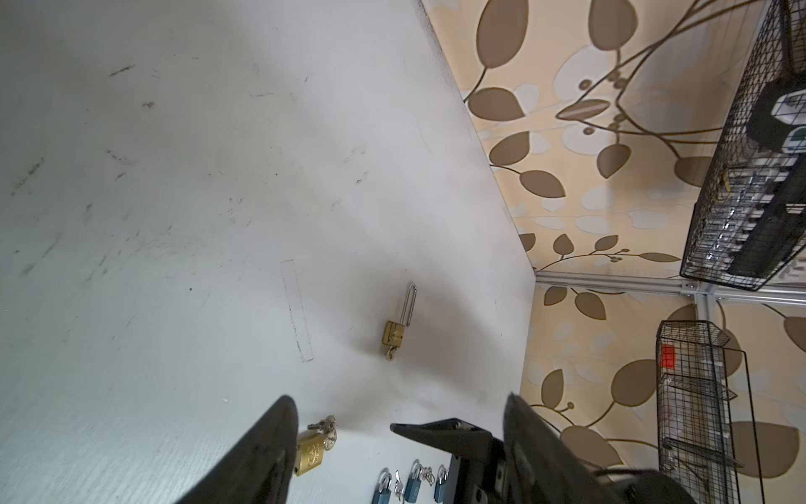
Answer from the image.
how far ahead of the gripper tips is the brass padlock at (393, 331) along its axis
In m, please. 0.201 metres
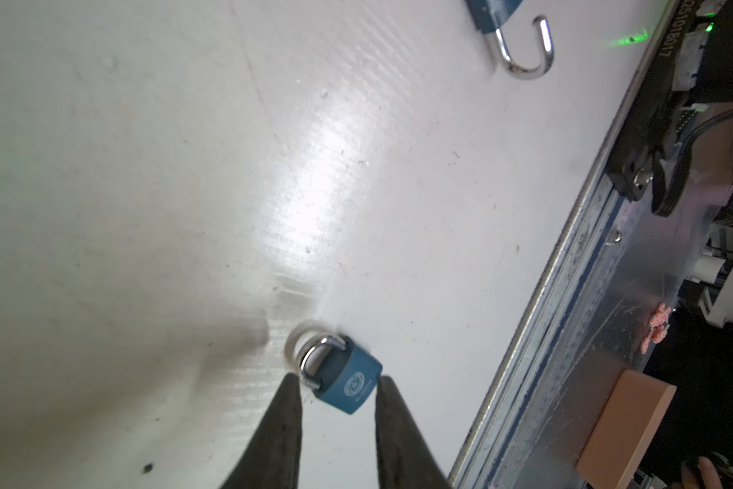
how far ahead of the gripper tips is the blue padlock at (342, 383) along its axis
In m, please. 0.016 metres
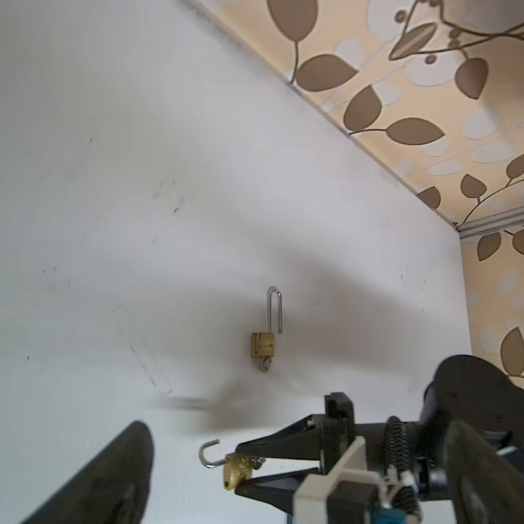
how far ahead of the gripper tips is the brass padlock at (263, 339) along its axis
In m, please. 0.244 metres
